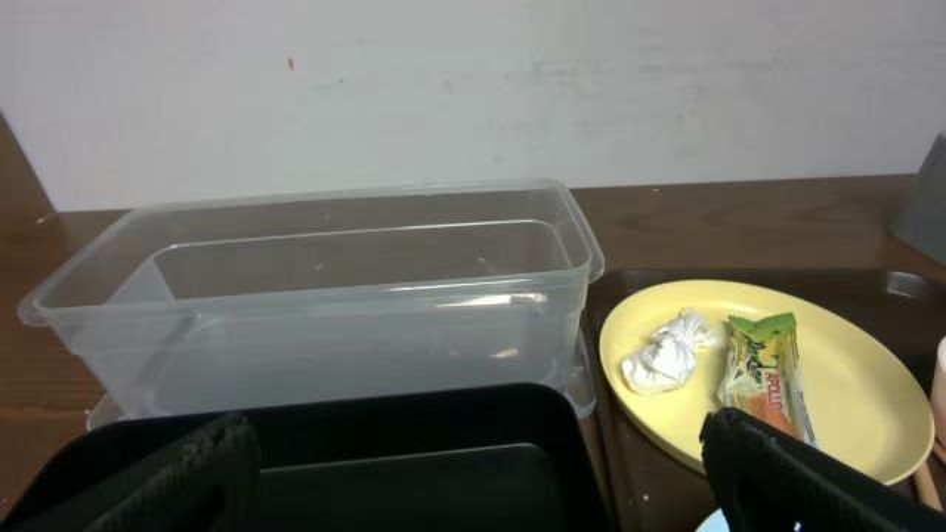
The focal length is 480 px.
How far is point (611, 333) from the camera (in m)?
0.339
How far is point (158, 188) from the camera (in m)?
0.595
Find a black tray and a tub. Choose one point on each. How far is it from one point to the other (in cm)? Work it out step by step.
Black tray: pixel (399, 458), depth ≈ 27.8 cm
Tub: pixel (327, 296), depth ≈ 25.5 cm
Offset in the image plane ≈ 10.2 cm
Depth offset = 27.8 - 25.5 = 2.3 cm
Distance = sqrt(offset in the image plane^2 + depth offset^2) = sqrt(10.2^2 + 2.3^2) = 10.5 cm
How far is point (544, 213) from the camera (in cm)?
35.8
